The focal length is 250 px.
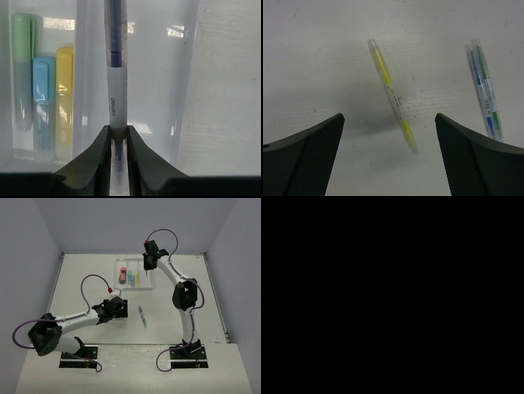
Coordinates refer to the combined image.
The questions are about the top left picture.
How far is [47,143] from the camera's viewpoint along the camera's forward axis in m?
0.27

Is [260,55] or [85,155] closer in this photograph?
[85,155]

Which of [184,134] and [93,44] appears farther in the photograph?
[184,134]

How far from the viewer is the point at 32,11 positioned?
235 millimetres

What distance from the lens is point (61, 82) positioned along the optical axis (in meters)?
0.24

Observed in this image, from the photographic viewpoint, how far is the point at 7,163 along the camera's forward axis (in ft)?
0.89

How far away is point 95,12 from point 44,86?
0.286 feet

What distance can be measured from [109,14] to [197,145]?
0.18 metres

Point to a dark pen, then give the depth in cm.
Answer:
[115, 33], 13.1 cm

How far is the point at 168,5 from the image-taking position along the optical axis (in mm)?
226

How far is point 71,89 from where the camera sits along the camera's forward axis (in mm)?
241

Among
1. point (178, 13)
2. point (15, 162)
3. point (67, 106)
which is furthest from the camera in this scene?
point (15, 162)

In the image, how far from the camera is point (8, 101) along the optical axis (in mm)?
260

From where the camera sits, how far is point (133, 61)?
0.24m

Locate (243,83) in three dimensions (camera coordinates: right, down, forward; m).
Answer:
(0.111, -0.014, 0.244)

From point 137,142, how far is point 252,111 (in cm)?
18.2

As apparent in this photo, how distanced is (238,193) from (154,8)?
217mm

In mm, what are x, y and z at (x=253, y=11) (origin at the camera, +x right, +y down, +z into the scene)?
(112, -79, 225)
